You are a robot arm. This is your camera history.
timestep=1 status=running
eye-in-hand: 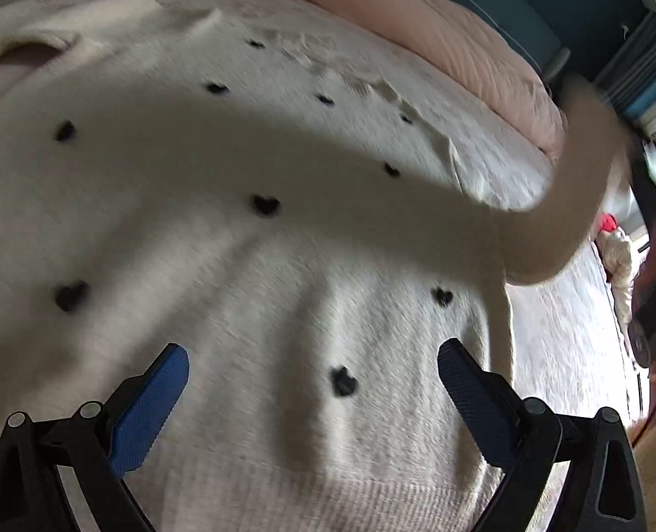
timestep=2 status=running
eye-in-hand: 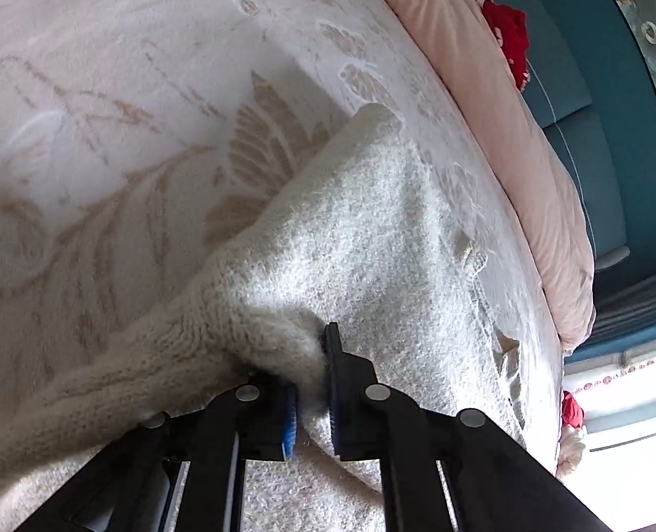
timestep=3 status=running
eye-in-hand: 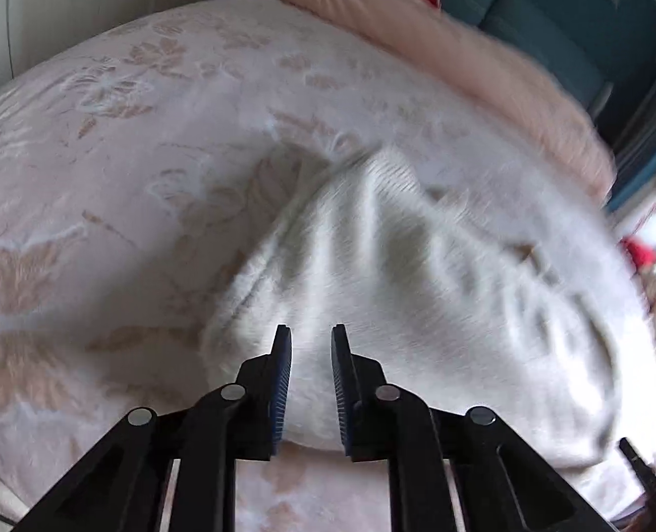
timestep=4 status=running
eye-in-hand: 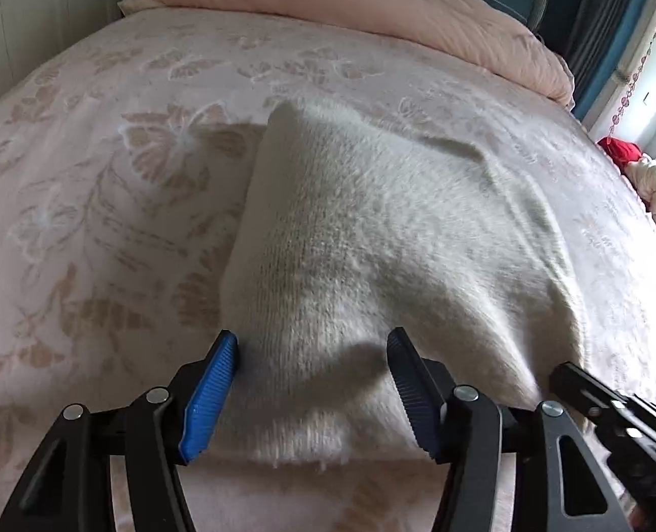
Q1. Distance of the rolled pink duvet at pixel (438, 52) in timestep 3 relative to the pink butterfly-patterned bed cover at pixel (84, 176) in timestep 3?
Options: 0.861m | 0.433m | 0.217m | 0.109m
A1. 0.861m

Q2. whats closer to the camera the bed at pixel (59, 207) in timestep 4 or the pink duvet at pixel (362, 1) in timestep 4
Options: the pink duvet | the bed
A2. the bed

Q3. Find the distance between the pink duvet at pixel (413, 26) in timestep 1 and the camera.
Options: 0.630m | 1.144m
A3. 0.630m

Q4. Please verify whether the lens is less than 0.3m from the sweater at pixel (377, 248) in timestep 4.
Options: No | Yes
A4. Yes

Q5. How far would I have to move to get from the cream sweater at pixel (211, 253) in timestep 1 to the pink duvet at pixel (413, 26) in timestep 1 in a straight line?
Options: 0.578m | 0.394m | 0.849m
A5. 0.849m

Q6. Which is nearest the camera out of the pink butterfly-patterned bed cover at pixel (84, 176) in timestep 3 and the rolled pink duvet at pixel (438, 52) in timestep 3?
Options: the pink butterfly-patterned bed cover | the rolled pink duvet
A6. the pink butterfly-patterned bed cover

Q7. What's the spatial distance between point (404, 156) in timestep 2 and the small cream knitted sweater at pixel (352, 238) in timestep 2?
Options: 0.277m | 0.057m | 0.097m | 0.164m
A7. 0.097m

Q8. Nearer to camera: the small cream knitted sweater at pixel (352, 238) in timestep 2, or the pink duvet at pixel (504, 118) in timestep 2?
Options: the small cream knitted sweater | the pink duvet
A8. the small cream knitted sweater

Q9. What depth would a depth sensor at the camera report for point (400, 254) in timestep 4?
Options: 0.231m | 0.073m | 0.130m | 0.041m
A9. 0.130m

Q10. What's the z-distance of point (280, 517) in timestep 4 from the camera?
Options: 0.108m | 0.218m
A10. 0.108m

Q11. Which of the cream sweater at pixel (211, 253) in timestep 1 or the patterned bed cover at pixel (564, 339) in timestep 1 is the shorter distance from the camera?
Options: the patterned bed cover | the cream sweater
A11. the cream sweater

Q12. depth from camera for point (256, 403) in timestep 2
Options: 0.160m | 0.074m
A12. 0.074m

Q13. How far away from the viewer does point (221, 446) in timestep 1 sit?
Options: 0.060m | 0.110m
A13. 0.110m

